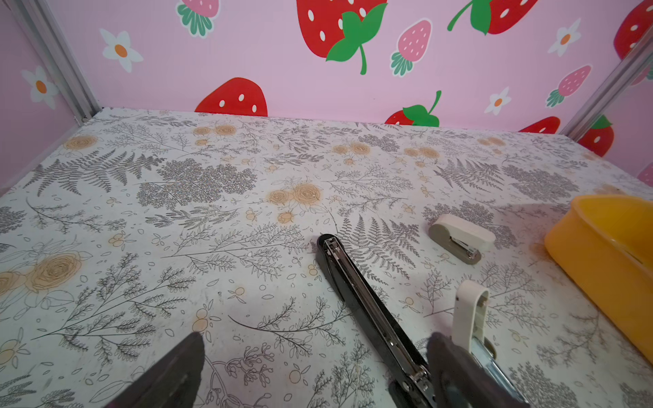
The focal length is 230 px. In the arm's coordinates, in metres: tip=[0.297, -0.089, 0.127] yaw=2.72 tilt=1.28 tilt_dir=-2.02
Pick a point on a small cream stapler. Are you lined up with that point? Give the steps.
Small cream stapler: at (461, 237)
Going straight down, the gripper lands at: (299, 405)
Gap right in the picture ≈ 0.188 m
Gap up in the picture ≈ 0.149 m
Picture right, in the arm's axes = (cos(yaw), sin(yaw)) = (cos(2.72), sin(2.72)) = (-0.912, 0.409)
Picture up, in the arm's axes = (-sin(yaw), cos(yaw)) = (-0.409, -0.912)
Move = gap right × picture right + gap up × picture up = 0.188 × (-0.912, 0.409) + 0.149 × (-0.409, -0.912) = (-0.232, -0.059) m
Target = tip + move = (0.297, -0.089) + (-0.232, -0.059) = (0.065, -0.148) m
Distance to move = √((-0.232)² + (-0.059)²) = 0.239 m
Lined up (within 0.02 m)? 0.239 ≥ 0.02, so no
